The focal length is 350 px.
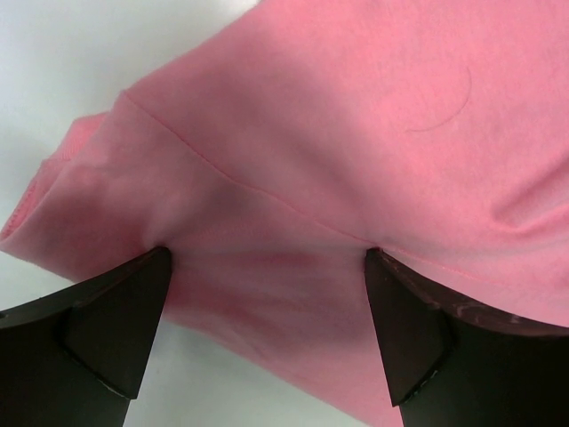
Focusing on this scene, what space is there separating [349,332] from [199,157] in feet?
0.342

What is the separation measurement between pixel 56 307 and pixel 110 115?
7.3 centimetres

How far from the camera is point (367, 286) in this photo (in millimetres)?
144

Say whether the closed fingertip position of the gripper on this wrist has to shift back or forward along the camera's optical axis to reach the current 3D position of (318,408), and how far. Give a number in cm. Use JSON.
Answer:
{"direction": "forward", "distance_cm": 3.8}

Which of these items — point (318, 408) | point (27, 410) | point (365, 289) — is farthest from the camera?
point (318, 408)

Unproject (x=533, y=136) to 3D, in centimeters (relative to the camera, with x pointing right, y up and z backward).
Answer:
(9.5, 3.0, -12.8)

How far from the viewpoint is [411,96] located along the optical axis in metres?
0.124

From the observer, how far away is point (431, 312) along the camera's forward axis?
8.2 cm

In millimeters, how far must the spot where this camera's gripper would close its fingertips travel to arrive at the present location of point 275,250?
6

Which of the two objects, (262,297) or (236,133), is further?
(262,297)

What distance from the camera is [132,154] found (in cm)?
13.1

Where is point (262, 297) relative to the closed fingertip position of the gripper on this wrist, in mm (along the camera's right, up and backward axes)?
(-1, -19, -7)

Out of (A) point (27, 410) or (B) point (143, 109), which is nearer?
(A) point (27, 410)

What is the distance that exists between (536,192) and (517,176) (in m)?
0.011

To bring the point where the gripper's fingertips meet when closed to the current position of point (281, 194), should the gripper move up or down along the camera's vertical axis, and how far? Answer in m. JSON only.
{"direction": "up", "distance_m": 0.026}

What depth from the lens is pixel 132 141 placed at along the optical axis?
130mm

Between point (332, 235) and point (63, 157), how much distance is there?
0.358 ft

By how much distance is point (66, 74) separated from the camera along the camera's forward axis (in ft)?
0.404

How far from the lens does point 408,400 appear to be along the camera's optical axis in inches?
3.87

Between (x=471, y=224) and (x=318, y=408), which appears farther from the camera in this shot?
(x=318, y=408)

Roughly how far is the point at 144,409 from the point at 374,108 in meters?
0.191

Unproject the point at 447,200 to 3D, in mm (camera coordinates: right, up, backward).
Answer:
(66, 6, -135)

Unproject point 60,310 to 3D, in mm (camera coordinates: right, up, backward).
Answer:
(-51, -22, -81)

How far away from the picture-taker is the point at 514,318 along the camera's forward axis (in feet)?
0.250

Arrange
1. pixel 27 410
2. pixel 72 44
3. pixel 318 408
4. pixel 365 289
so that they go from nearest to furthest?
pixel 27 410
pixel 72 44
pixel 365 289
pixel 318 408

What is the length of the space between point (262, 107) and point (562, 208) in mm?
124

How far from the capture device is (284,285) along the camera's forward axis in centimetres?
15.4
